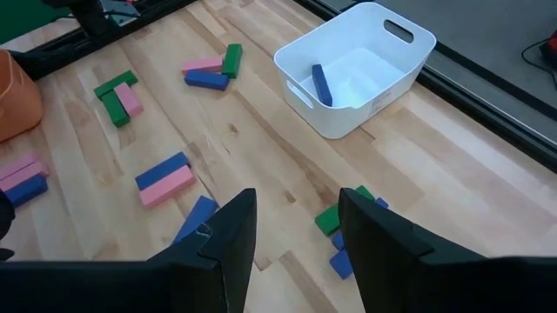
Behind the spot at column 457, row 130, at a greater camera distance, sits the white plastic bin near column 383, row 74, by 6.4 cm.
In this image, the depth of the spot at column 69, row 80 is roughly 54.6 cm.
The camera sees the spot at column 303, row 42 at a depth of 41.4 cm.
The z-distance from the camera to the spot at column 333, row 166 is 38.7 cm.
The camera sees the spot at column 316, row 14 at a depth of 56.2 cm.
